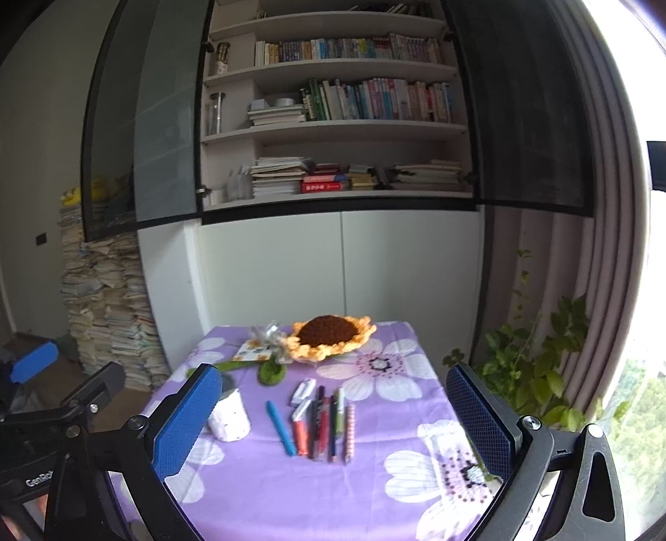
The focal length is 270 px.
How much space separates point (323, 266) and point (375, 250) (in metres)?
0.186

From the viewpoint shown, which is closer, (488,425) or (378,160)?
(488,425)

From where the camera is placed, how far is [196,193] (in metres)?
0.849

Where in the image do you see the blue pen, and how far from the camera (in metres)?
(280, 427), 0.370 metres

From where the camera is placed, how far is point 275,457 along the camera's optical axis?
31.6cm

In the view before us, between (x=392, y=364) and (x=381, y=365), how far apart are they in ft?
0.084

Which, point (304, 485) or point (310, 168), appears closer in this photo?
point (304, 485)

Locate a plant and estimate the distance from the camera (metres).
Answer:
[537, 368], 0.516 metres

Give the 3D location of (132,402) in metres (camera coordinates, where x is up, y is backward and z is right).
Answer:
(-0.676, -0.997, -1.073)

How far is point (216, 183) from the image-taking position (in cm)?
92.6

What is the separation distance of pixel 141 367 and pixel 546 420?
1.665m

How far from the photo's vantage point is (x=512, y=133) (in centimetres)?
61.5

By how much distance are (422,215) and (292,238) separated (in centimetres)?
45.1

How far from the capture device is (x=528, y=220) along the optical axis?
68.6cm

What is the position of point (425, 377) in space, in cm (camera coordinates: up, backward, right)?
(-21.3, -48.6, 18.7)

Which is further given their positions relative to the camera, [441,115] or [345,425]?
[441,115]

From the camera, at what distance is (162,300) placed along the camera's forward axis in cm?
88.3

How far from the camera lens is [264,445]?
33.8 centimetres

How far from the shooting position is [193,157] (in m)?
0.812
